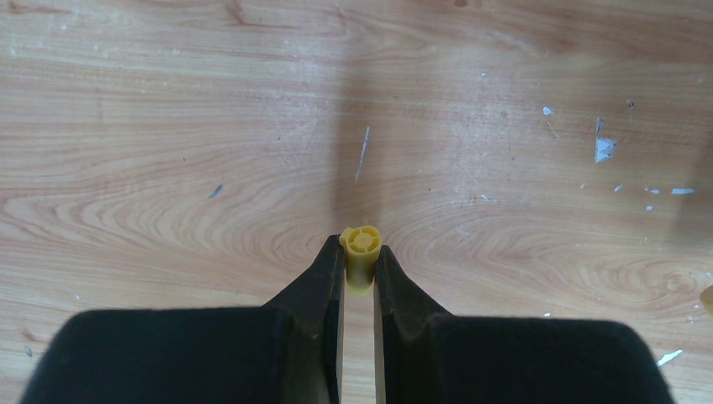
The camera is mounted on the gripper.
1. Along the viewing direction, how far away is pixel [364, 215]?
~156 mm.
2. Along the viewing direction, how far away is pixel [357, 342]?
~190 mm.
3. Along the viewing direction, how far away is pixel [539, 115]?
~135 mm.
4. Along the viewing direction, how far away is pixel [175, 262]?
~170 mm.
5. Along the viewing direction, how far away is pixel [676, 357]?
~189 mm.
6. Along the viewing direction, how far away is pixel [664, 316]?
~177 mm.
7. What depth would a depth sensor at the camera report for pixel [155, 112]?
~139 mm.
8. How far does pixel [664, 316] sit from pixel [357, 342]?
~153 mm.
